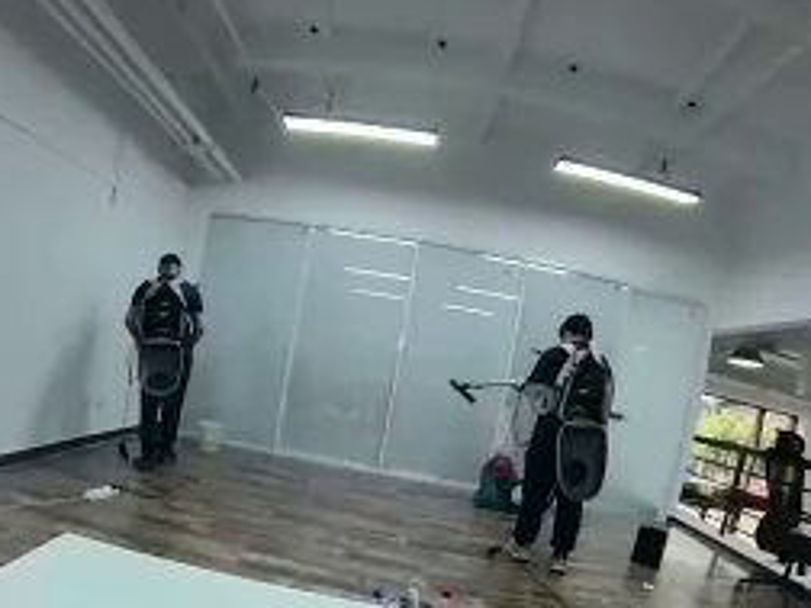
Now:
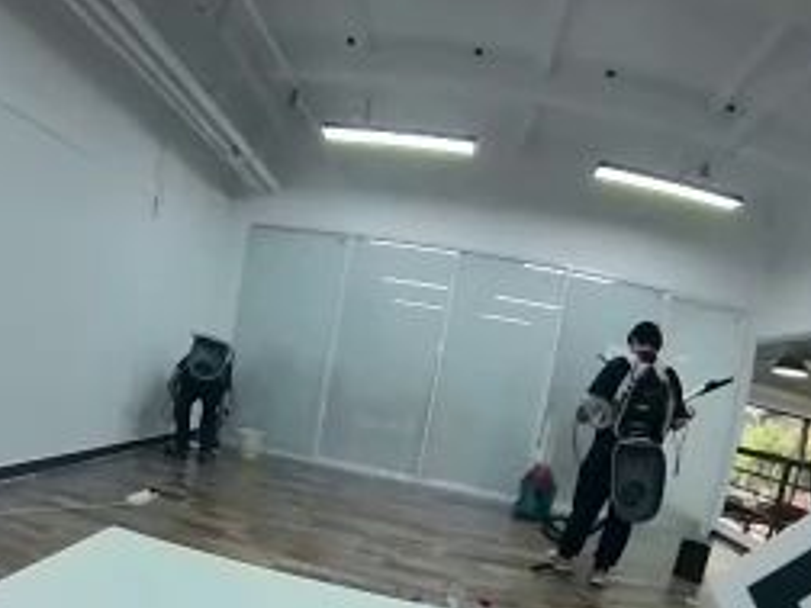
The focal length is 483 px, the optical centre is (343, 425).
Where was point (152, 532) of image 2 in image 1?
[114, 530]
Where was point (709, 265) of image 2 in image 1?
[667, 258]
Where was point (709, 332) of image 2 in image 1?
[666, 324]
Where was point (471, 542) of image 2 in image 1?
[433, 531]
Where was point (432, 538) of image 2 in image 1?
[395, 528]
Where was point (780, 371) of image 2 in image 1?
[735, 361]
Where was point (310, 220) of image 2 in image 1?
[271, 210]
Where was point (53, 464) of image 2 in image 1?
[8, 461]
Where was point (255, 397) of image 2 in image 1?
[216, 388]
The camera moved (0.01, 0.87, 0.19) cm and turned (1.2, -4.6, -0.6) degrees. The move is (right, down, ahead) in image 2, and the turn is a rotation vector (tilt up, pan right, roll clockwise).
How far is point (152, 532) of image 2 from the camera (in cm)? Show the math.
Same point in image 1: (114, 530)
Lens distortion: too large to triangulate
Depth by eye ~ 229.4 cm
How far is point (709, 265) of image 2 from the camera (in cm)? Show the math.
Same point in image 1: (667, 258)
Lens distortion: too large to triangulate
Depth by eye ~ 391.1 cm
